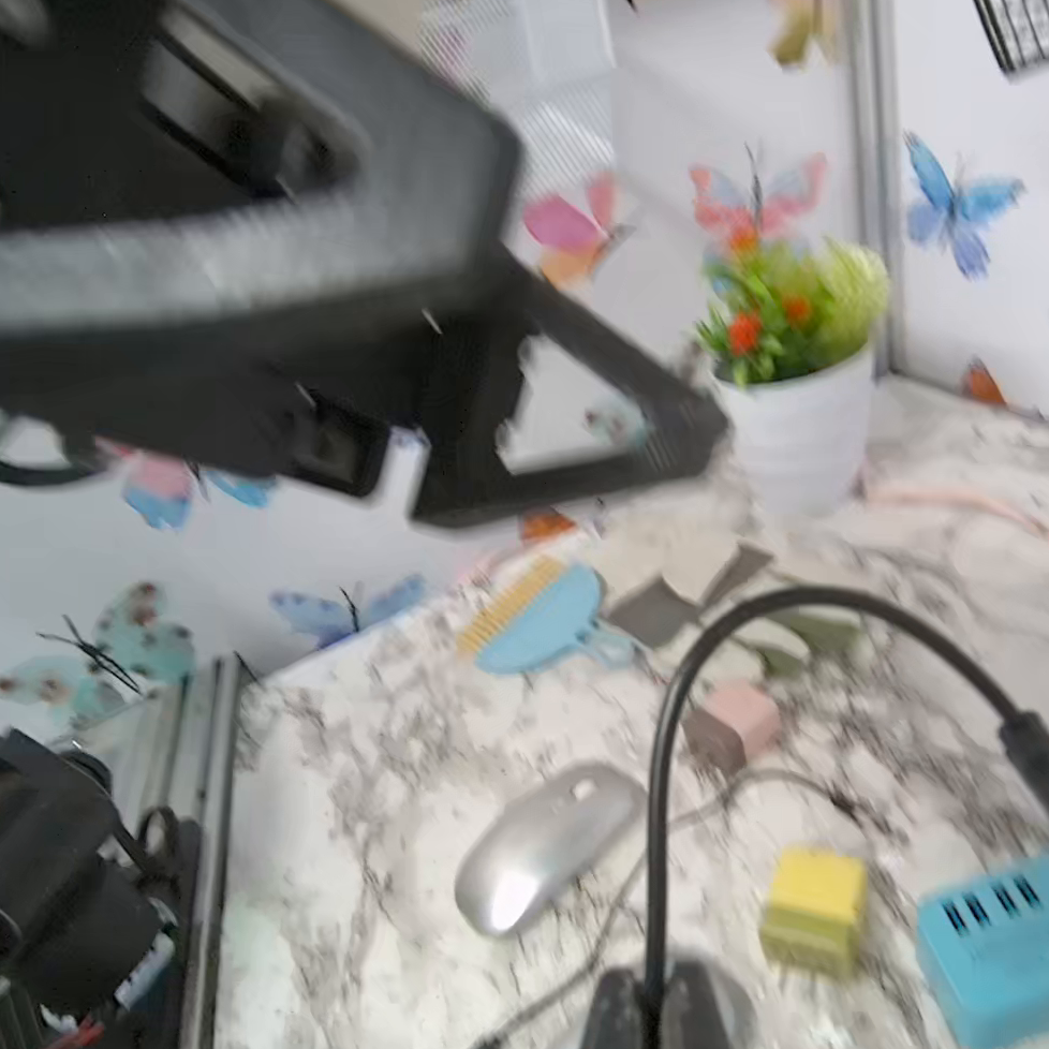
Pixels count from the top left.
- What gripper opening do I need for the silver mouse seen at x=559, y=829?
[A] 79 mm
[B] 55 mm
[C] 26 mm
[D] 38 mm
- [B] 55 mm
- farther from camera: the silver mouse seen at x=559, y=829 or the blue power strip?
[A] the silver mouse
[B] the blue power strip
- [A] the silver mouse
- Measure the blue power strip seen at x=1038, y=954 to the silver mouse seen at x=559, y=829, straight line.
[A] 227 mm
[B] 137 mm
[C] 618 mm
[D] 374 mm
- [A] 227 mm
